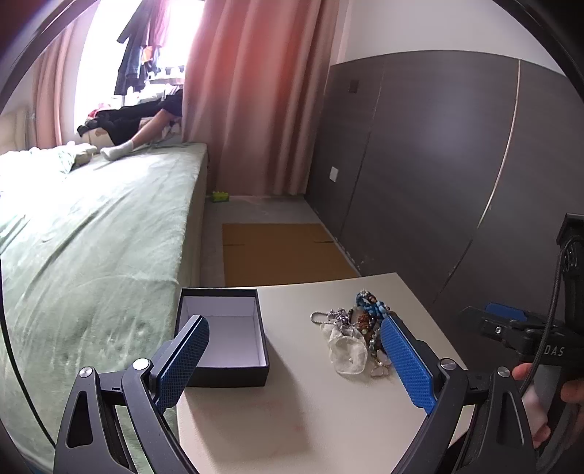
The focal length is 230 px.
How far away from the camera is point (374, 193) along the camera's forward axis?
3.375ft

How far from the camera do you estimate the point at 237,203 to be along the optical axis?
1634mm

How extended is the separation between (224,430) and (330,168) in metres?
1.49

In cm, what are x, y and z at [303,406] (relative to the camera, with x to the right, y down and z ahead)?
(1.2, 18.3, 22.3)

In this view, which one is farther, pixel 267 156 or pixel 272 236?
pixel 267 156

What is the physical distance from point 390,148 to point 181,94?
1.40 m

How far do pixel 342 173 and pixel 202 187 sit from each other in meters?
0.81

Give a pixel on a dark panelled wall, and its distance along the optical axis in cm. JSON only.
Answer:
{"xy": [438, 164], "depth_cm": 65.0}

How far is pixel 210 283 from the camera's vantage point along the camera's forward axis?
3.114 ft

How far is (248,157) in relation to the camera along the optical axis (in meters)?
1.48

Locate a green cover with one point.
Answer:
[91, 237]

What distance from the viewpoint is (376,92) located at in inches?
35.13

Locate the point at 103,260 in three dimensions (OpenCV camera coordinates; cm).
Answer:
(-39.0, 1.5, 33.9)

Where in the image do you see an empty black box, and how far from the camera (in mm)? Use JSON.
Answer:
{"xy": [226, 335], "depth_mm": 286}

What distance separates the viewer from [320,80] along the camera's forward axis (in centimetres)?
127.7

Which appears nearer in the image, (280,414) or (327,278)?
(280,414)

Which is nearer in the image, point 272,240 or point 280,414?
point 280,414

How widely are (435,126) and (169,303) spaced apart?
0.97 meters

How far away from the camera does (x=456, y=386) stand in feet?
0.17

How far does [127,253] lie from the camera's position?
374mm
